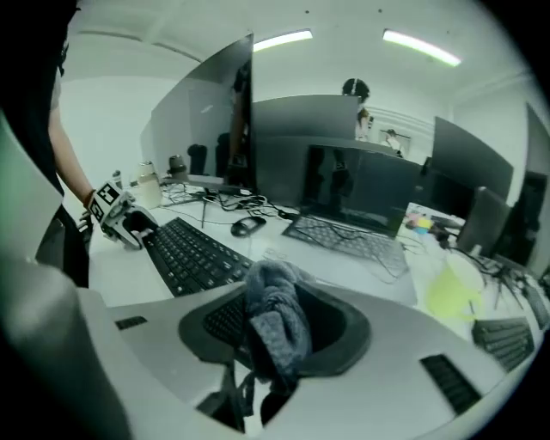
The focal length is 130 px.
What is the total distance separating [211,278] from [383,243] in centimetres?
38.8

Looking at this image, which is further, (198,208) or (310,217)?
(198,208)

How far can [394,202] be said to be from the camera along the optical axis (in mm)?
275

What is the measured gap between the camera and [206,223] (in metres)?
0.370

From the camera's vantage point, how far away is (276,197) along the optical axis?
18.77 inches

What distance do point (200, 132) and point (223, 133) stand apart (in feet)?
0.315

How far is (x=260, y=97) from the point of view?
51.8 centimetres

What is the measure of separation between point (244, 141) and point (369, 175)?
31.7 centimetres

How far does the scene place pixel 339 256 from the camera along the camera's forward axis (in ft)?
0.803

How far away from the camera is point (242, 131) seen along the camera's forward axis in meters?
0.232

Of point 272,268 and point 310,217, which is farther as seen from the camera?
point 310,217

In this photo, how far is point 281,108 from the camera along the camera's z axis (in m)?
0.497

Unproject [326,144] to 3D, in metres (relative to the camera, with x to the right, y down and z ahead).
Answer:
(0.141, -0.204, 0.320)

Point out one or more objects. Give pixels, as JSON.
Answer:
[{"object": "cloth", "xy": [273, 323]}]

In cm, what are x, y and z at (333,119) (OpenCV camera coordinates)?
(23.4, -39.8, 42.1)

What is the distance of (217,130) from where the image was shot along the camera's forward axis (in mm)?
256

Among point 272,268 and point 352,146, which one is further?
point 352,146

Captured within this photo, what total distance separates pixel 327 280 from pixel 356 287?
5.1 cm
